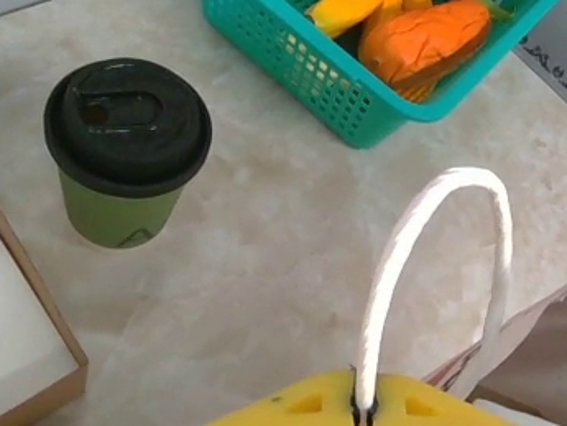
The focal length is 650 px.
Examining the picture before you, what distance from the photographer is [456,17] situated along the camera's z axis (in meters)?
0.531

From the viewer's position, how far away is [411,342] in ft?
1.548

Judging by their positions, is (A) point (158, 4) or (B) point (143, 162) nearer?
(B) point (143, 162)

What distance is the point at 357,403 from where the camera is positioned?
82 mm

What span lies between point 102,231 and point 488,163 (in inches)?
13.75

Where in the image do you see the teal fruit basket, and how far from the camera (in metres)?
(286, 38), 0.490 metres

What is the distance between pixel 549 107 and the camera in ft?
2.112

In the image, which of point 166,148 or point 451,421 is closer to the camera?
point 451,421

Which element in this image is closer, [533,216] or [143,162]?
[143,162]

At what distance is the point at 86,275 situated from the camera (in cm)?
43.5

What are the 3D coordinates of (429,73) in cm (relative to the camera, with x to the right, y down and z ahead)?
(12.2, -11.7, 52.6)

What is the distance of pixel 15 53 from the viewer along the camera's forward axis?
502 millimetres

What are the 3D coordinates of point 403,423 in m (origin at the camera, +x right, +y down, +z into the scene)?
(0.014, 0.024, 0.076)

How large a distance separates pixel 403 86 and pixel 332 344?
0.218m

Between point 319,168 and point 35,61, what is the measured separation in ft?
0.757

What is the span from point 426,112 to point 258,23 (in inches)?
6.11

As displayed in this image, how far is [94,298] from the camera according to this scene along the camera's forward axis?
0.429 metres

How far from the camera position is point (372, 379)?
0.084m
